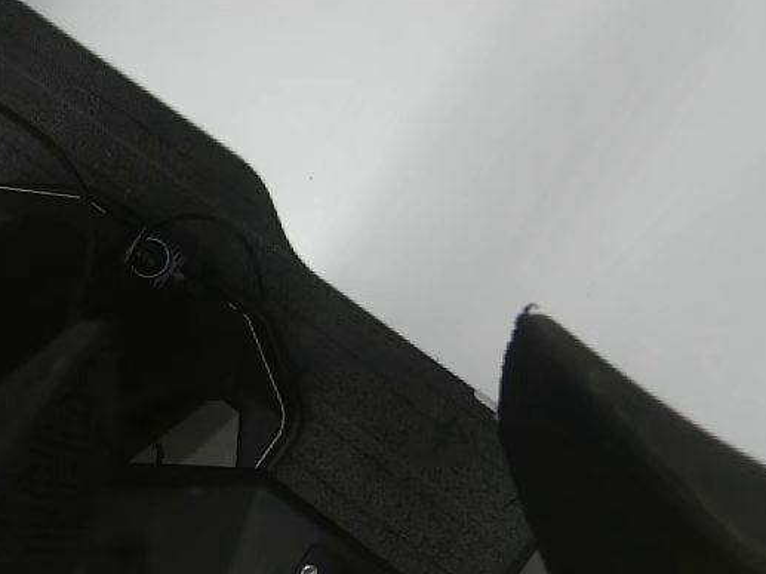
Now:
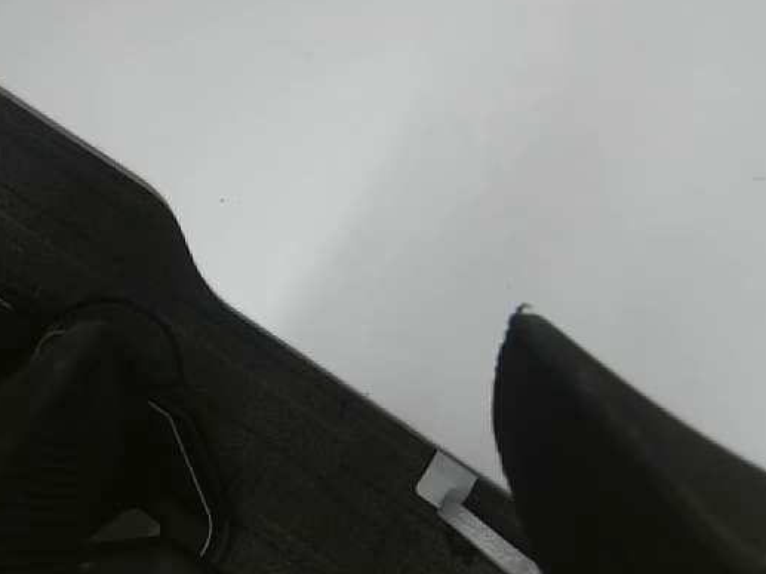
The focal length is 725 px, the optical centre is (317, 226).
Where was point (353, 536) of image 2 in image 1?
[413, 431]
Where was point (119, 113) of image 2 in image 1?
[218, 104]
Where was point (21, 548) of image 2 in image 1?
on the gripper
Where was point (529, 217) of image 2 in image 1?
[597, 217]
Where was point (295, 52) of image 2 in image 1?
[381, 47]
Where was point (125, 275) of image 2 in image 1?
[206, 182]
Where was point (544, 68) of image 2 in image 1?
[626, 68]
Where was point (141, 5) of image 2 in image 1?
out of view
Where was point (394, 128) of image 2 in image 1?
[473, 125]
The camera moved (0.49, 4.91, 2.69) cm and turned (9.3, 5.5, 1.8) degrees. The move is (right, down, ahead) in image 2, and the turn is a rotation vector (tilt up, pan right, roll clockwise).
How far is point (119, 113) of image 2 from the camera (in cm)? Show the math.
Same point in image 1: (218, 104)
Lens distortion: small
Without the rotation = (218, 104) rotated by (-9.3, -5.5, -1.8) degrees = (146, 226)
Disparity in y = 226 - 113 = 113 px
Pixels from centre = 226 - 226 = 0 px
Depth = (focal length · move down - pixels from centre · move ahead) / disparity = (725 · 4.91 - 0 · 2.69) / 113 = (3559.75 - 0) / 113 = 3559.75 / 113 = 31.5 cm
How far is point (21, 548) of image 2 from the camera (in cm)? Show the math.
Same point in image 1: it moves with the camera, so can't triangulate
Estimated depth ≈ 8.3 cm
